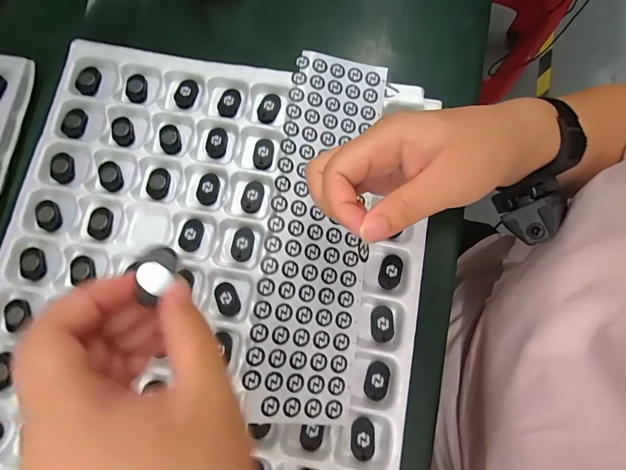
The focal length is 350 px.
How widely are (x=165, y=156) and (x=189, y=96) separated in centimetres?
6.4

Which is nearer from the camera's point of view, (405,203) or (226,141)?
(405,203)

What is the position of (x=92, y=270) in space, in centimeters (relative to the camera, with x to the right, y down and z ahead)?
(-18.7, 3.0, 29.8)

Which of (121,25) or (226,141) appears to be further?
(121,25)

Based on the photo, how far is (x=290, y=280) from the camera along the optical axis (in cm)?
27.4

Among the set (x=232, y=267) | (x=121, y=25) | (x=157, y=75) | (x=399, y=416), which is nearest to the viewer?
(x=399, y=416)

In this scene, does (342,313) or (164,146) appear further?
(164,146)

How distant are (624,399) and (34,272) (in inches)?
16.35

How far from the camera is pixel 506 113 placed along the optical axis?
0.734ft

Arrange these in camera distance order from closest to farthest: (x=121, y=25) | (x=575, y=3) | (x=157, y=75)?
(x=157, y=75), (x=121, y=25), (x=575, y=3)

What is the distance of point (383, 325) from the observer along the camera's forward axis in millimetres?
288

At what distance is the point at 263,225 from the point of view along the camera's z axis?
303mm

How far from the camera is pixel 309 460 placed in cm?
26.8

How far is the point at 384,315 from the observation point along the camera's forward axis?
290 millimetres

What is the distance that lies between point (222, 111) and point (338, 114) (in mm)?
109

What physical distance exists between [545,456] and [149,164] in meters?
0.359

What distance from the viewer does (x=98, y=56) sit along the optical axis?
331 mm

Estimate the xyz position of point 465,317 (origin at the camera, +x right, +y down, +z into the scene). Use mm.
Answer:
(153, 83, 352)

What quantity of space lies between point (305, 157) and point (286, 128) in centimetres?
2.8

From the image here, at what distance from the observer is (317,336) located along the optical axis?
274mm

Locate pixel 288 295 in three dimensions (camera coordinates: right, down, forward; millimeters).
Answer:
(-19, 47, 272)

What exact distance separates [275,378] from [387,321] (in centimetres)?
10.0

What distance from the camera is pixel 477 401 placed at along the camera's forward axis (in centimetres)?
27.7
